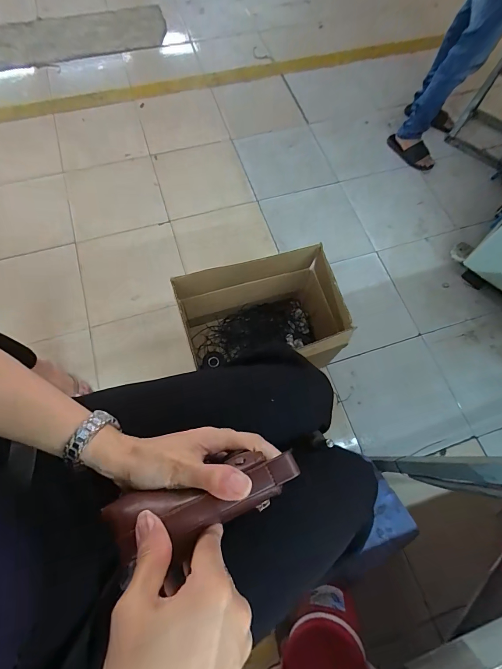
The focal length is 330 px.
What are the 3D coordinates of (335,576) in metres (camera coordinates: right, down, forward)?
(0.205, 0.590, 0.807)

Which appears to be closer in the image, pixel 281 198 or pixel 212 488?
pixel 212 488

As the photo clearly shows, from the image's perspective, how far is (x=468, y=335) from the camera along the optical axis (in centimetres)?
128.7

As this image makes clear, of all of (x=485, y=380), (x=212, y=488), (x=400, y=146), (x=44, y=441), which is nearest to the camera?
(x=212, y=488)

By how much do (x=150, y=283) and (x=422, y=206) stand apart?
1241 mm

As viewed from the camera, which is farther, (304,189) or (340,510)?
(304,189)

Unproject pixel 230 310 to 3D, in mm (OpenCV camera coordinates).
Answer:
(-75, -88, 1222)

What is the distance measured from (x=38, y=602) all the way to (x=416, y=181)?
1.814 meters

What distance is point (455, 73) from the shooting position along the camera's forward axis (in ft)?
4.285

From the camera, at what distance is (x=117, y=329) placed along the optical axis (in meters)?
1.269

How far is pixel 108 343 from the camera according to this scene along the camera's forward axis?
1248 millimetres

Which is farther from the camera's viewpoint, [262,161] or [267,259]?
[262,161]

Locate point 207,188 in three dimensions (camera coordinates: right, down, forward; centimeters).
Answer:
(-23.0, -77.4, 175.2)

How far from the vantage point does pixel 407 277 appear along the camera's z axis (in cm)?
138.5

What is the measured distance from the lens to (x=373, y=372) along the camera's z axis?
1246 millimetres

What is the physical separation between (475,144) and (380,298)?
100.8 centimetres

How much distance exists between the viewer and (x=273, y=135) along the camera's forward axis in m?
1.546

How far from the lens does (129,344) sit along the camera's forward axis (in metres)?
1.252

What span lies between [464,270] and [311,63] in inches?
59.06

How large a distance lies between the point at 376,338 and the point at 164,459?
1154mm

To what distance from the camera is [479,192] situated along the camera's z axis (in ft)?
4.976

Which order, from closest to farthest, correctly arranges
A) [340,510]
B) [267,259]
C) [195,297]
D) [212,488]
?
[212,488]
[340,510]
[267,259]
[195,297]

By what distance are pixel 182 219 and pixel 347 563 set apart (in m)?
1.371
